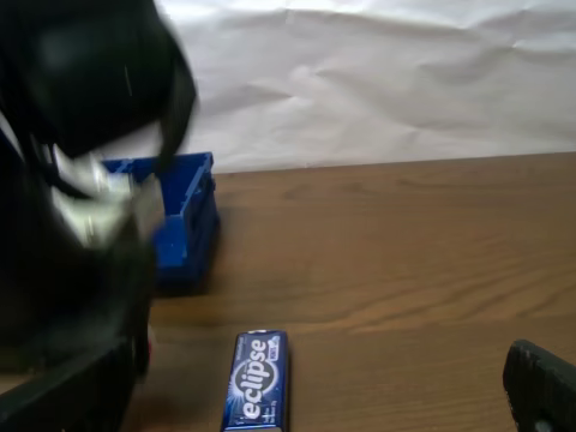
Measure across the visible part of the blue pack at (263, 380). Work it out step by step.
Actual size ≈ 3.8 cm
Endpoints: (229, 379), (287, 381)
Size in pixels = √((287 - 229)² + (381 - 379)²) = 58 px
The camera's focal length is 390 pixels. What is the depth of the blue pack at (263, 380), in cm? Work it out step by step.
Distance from the camera = focal length · actual size / size in pixels = 390 · 3.8 / 58 = 25.6 cm
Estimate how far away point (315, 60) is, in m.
0.543
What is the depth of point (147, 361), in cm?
25.5
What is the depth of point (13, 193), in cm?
15.3
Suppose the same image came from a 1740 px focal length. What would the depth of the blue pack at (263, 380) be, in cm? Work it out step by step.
Distance from the camera = focal length · actual size / size in pixels = 1740 · 3.8 / 58 = 114.0 cm
